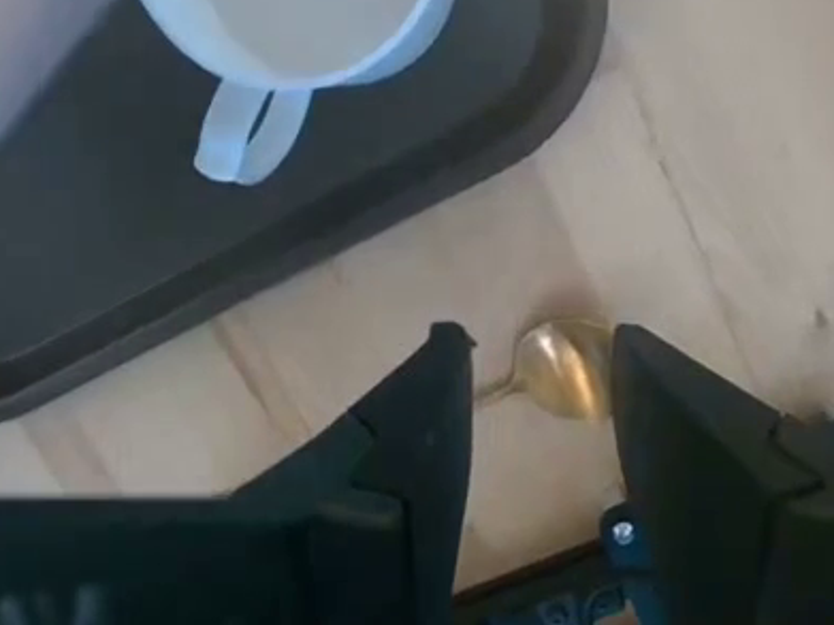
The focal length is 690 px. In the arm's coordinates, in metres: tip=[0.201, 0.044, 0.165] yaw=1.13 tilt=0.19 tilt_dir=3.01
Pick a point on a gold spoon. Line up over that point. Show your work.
Gold spoon: pixel (553, 370)
Spot straight below the gripper: (535, 217)
Gap right in the picture ≈ 0.009 m
Gap up in the picture ≈ -0.066 m
Picture right, in the arm's axes = (cos(yaw), sin(yaw)) = (cos(1.13), sin(1.13)) = (0.427, 0.904)
Picture up, in the arm's axes = (-sin(yaw), cos(yaw)) = (-0.904, 0.427)
Move = gap right × picture right + gap up × picture up = 0.009 × (0.427, 0.904) + (-0.066) × (-0.904, 0.427) = (0.064, -0.020) m
New position = tip + move = (0.201, 0.044) + (0.064, -0.020) = (0.265, 0.024) m
Length of the move = √(0.064² + (-0.020)²) = 0.067 m
Lined up before moving (within 0.02 m)? 0.067 ≥ 0.02, so no
